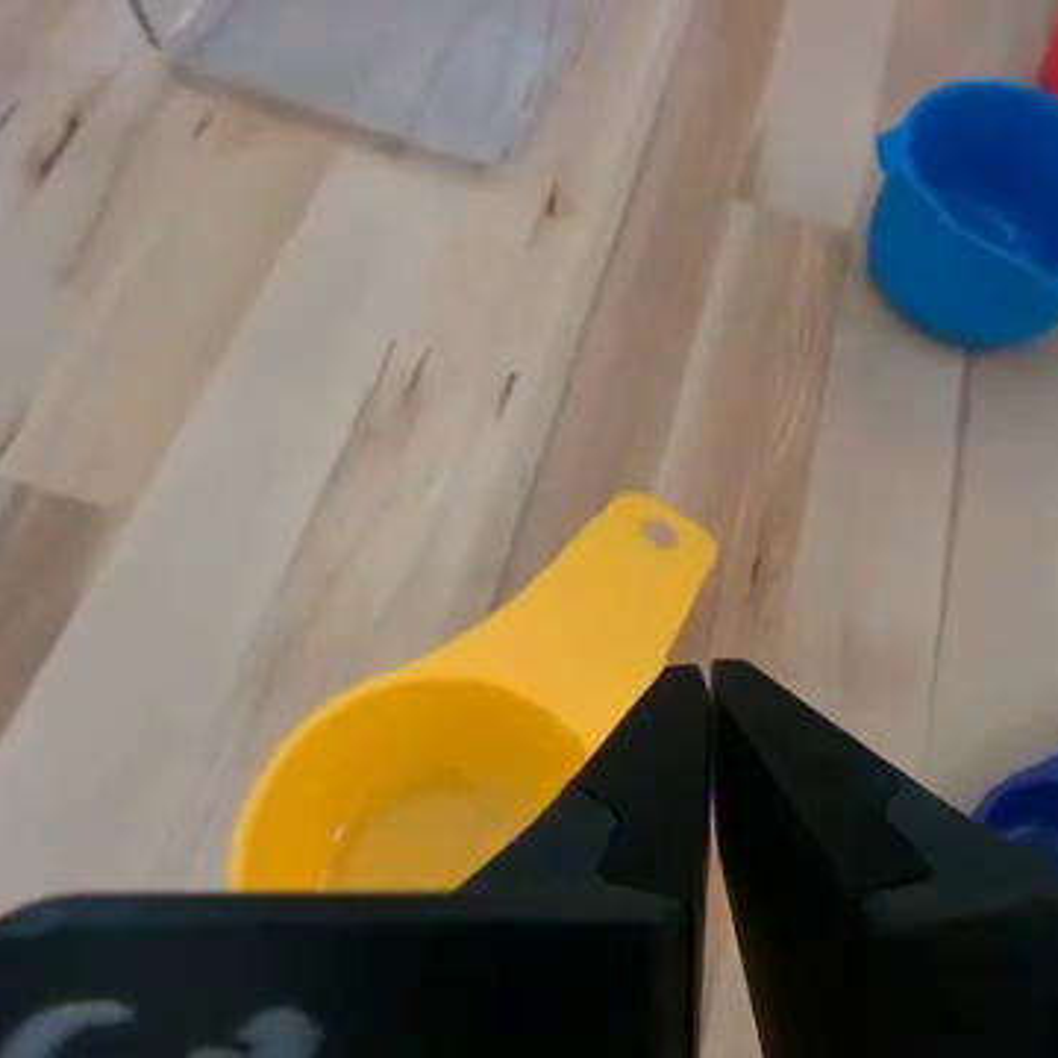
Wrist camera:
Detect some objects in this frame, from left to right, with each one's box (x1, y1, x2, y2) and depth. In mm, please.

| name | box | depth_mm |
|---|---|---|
| clear plastic container | [129, 0, 600, 165] | 343 |
| yellow measuring cup | [229, 497, 717, 890] | 216 |

